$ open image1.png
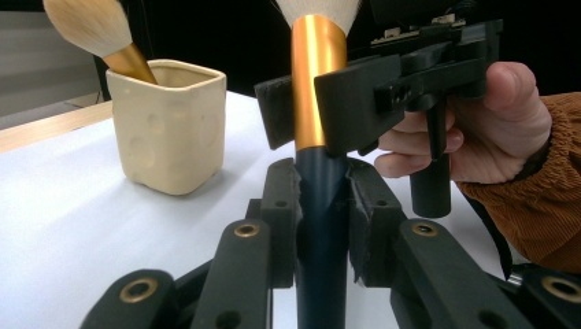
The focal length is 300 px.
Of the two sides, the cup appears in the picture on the left.
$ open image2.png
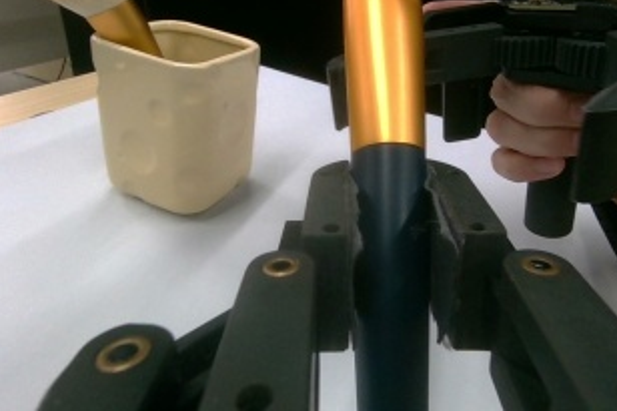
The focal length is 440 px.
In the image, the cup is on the left.
